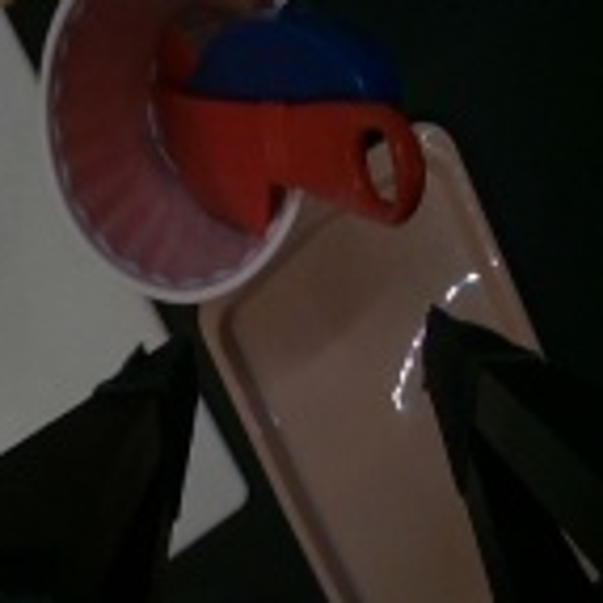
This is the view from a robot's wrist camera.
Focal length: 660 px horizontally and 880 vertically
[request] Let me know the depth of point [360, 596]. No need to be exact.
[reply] 38 cm
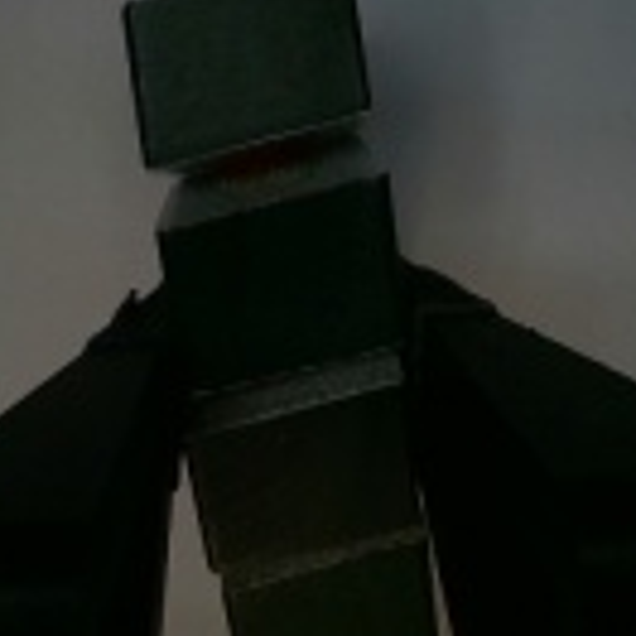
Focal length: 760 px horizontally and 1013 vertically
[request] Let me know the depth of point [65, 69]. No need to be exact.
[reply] 18 cm
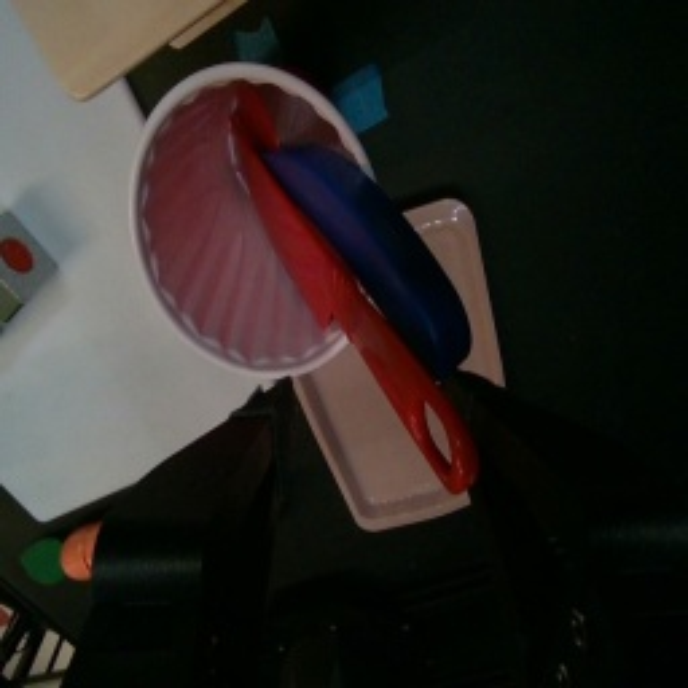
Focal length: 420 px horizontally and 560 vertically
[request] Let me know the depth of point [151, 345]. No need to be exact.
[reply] 31 cm
